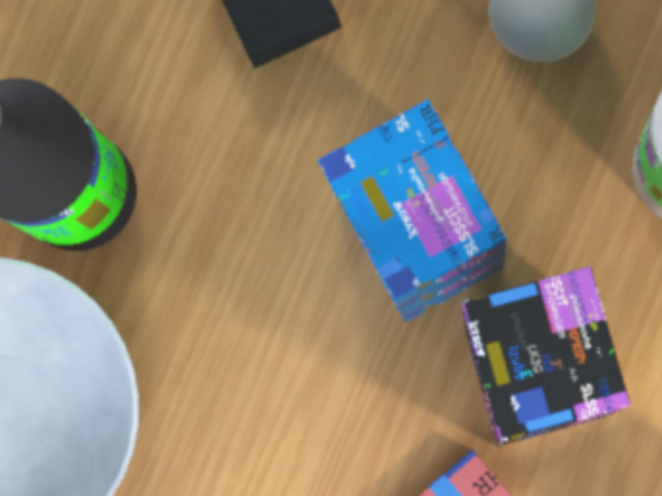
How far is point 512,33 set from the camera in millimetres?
1297

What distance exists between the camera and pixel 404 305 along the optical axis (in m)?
1.225

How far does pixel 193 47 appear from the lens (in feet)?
4.472

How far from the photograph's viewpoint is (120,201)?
1306 mm

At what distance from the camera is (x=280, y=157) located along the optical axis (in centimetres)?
135.1

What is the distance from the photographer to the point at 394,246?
117.2 centimetres

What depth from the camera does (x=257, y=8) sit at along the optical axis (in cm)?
132.8

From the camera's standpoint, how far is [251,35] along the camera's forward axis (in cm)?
132.6
